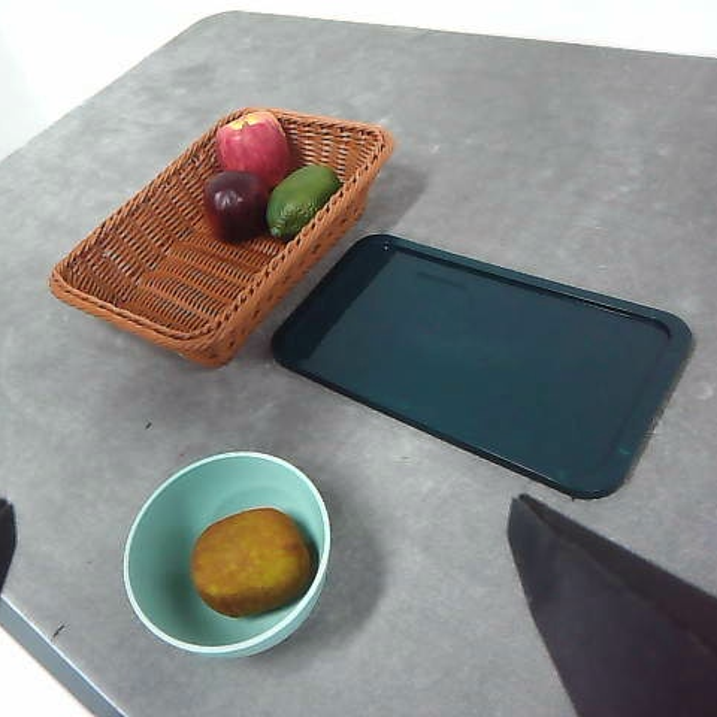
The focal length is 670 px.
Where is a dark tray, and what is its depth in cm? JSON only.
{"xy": [489, 360], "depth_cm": 48.4}
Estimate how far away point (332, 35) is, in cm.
87.9
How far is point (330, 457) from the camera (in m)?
0.47
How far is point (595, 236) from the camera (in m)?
0.54
